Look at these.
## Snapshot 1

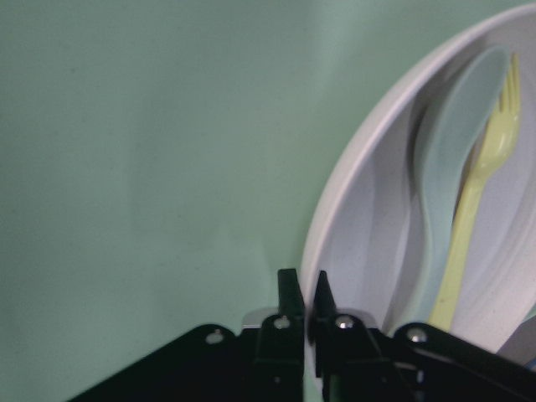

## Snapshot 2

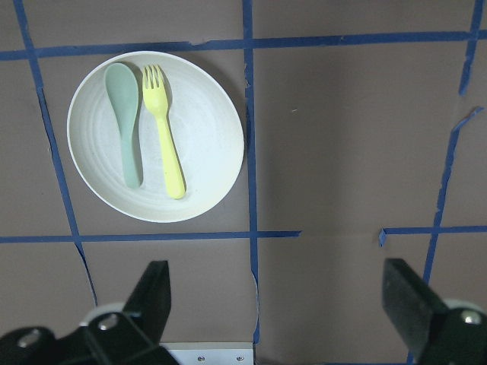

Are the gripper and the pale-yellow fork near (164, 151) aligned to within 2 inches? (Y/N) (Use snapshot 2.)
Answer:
N.
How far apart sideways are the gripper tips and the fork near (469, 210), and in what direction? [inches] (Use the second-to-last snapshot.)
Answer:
Right 3.7 inches.
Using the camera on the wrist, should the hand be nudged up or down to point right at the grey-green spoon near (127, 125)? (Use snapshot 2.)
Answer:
Up.
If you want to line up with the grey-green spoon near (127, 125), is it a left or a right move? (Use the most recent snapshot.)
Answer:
Left.
